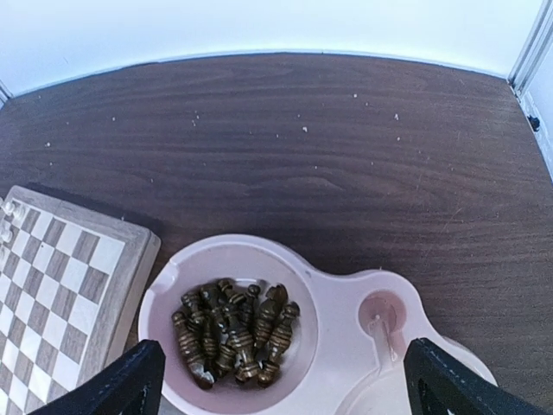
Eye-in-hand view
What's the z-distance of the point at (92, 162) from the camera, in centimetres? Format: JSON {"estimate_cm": 33.6}
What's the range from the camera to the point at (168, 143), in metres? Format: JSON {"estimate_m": 0.334}
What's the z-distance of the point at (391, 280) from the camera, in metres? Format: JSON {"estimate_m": 0.187}
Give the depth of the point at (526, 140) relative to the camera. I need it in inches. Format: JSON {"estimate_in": 11.7}
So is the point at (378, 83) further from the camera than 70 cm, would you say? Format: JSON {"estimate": false}
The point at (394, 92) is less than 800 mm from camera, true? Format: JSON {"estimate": true}
